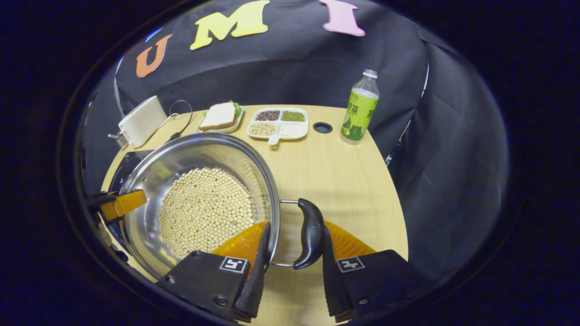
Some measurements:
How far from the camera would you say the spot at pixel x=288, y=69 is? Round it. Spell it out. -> Forty-five centimetres.
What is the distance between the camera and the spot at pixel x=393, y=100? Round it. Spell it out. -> Forty-nine centimetres.
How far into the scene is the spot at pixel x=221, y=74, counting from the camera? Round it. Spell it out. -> Forty-four centimetres.
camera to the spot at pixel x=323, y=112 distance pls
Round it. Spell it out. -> Forty-five centimetres.
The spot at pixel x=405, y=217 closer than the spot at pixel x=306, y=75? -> Nope.
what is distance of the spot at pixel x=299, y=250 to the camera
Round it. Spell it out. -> Nineteen centimetres.
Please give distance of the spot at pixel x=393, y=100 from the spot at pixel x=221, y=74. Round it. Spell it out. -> Seventy-eight centimetres.
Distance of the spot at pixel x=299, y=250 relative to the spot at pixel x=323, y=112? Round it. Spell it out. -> Forty-five centimetres.
